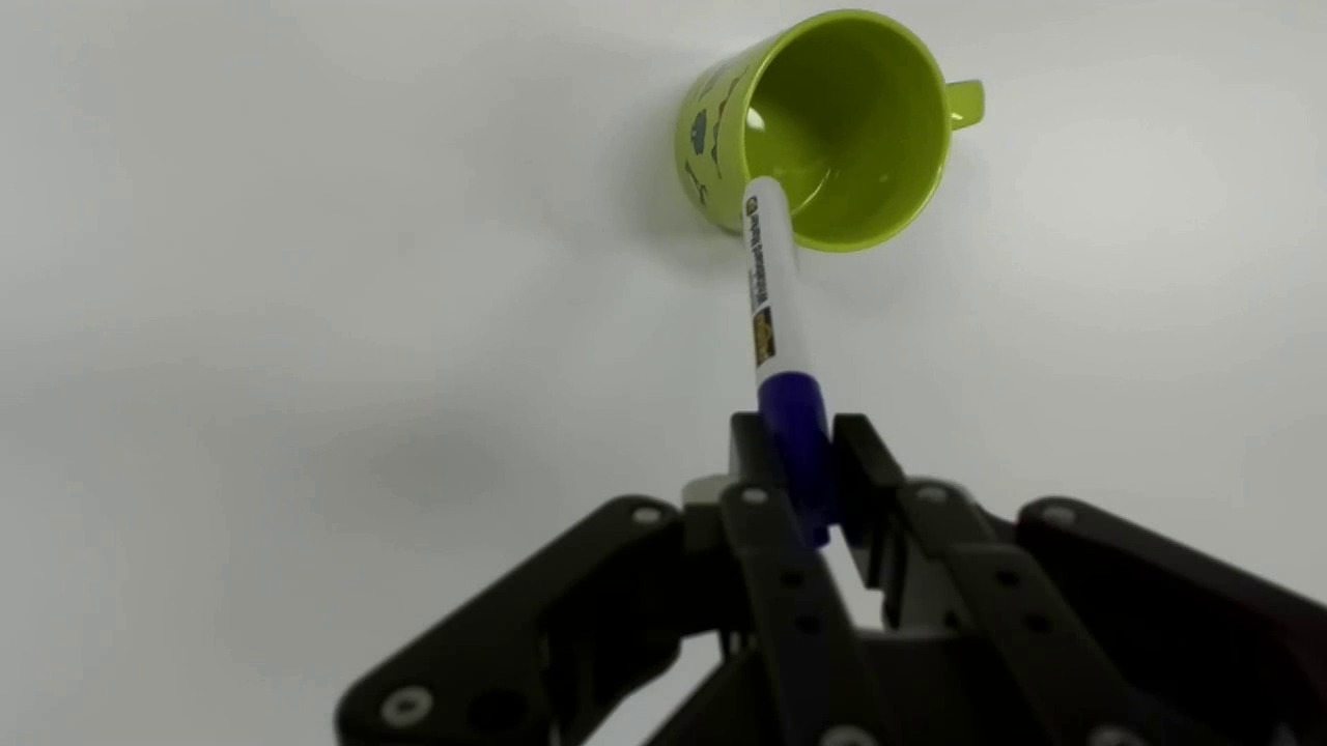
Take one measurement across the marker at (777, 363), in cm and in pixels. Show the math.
Physical size ≈ 1.3 cm
Edge pixels: (756, 367), (809, 358)
Apparent size = √((809 - 756)² + (367 - 358)²) = 54 px
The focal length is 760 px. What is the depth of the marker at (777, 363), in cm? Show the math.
Depth = focal length × physical size / apparent size = 760 × 1.3 / 54 = 18.3 cm
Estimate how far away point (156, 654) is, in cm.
35.0
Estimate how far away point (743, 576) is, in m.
0.10
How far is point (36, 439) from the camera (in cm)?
31.6
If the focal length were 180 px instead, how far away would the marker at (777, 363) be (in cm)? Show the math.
Depth = focal length × physical size / apparent size = 180 × 1.3 / 54 = 4.3 cm
